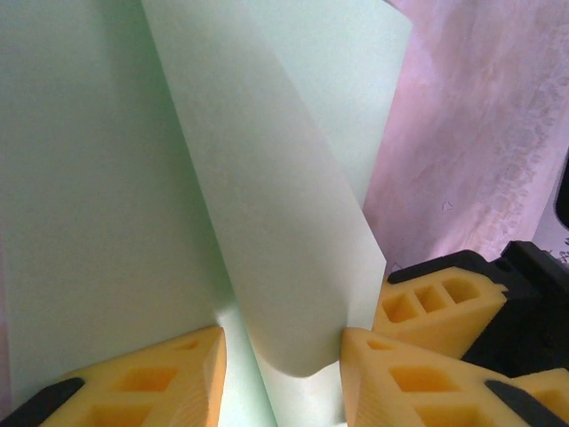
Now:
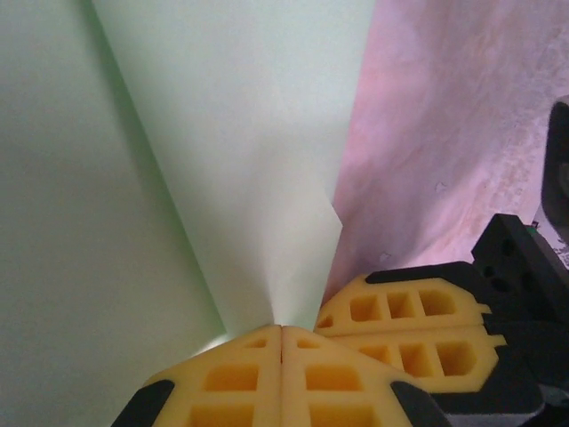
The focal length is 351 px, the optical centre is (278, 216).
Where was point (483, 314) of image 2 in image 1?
moved
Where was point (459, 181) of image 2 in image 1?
[462, 204]
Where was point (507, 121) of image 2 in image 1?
[504, 152]
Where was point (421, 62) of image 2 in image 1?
[436, 86]
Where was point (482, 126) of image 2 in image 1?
[483, 154]
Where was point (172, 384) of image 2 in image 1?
on the gripper
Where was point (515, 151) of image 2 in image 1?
[510, 182]
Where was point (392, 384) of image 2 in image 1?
on the gripper
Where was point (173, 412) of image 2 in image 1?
on the gripper
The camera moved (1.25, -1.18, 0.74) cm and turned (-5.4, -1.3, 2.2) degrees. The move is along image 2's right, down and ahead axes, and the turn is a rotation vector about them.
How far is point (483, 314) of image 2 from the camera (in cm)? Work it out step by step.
Match in image 1: it moved, so can't triangulate
Depth by eye ≈ 11.0 cm
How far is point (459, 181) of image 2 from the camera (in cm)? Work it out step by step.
Match in image 1: (462, 204)
Lens distortion: small
Without the rotation = (462, 204) rotated by (5.4, 1.3, -2.2) degrees = (473, 163)
Disparity in y = 163 − 181 = -18 px
Pixels from centre = 163 − 216 = -53 px
Depth = (focal length × move down − pixels from centre × move ahead) / disparity = (351 × (-1.18) − (-53) × 0.74) / (-18) = (-414.18 − (-39.22)) / (-18) = -374.96 / (-18) = 20.8 cm
